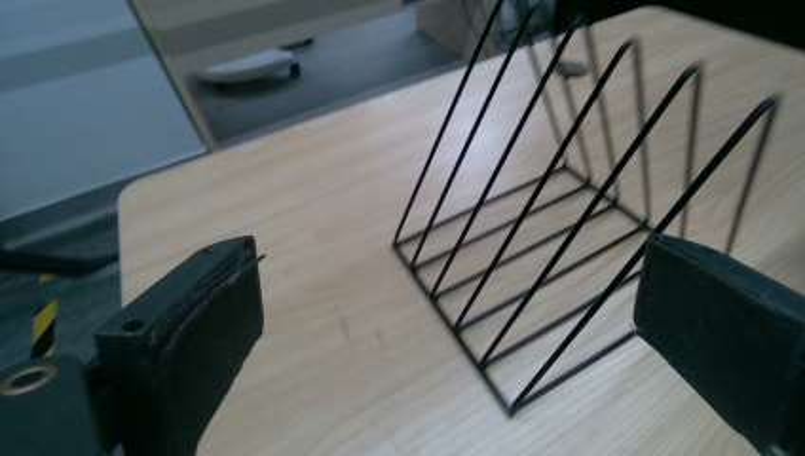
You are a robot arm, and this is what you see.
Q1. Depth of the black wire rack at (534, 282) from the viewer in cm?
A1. 23.8

